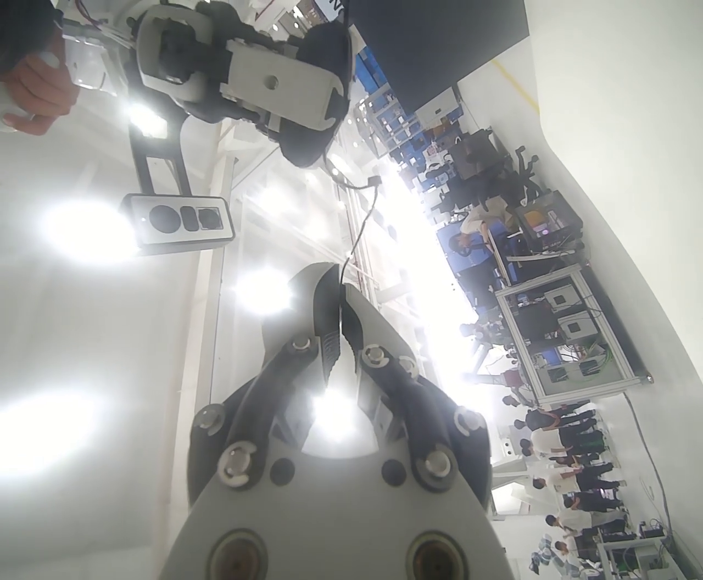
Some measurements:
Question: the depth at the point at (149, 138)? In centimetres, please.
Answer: 17.5 cm

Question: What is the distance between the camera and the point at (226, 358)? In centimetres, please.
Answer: 409.9 cm

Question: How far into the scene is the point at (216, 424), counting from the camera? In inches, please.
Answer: 2.9 in

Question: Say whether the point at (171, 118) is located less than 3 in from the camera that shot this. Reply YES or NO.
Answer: NO

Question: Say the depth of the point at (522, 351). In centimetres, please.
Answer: 266.4 cm

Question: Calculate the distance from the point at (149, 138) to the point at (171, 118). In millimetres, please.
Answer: 21 mm

